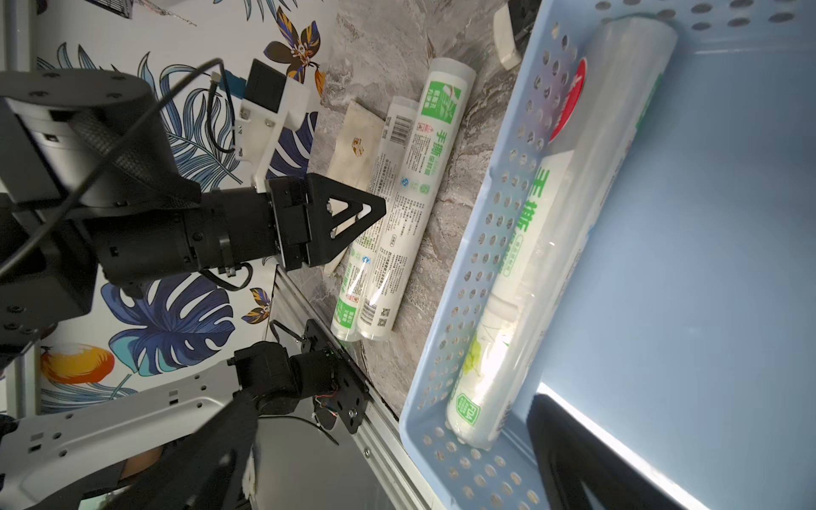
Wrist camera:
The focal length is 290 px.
1. Can I get the width of the green label at <443, 94>? Tell me briefly.
The green label at <443, 94>: about 35 millimeters.
2. I want the one farther from the camera, the light blue basket at <723, 153> or the green label at <443, 94>. Answer in a sentence.
The green label is the more distant one.
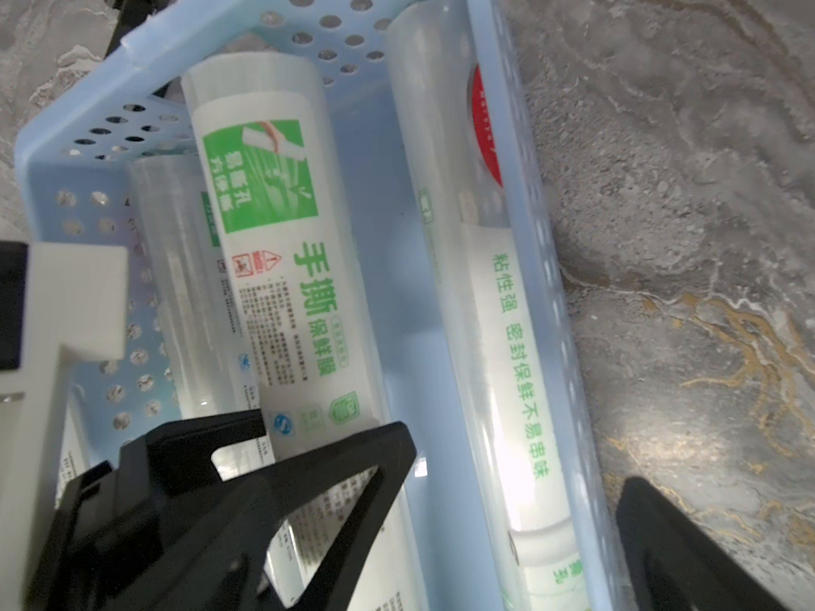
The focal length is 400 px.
3. I want the one farther from the camera, the light blue basket at <107, 125> or the green label at <256, 154>. Answer in a sentence.
The light blue basket is the more distant one.
